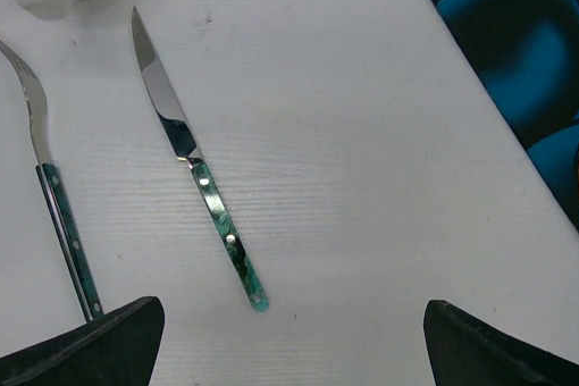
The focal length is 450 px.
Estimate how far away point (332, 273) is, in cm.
33.8
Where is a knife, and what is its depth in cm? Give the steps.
Pixel: (159, 86)
Endpoints: (131, 27), (259, 311)
Size in the image = sqrt((259 - 131)^2 + (311 - 27)^2) = 312 px
Physical size: about 22.3 cm
Distance from the camera = focal length * physical size / size in the image = 450 * 22.3 / 312 = 32.2 cm
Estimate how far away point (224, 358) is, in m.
0.327
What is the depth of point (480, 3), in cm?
35.1
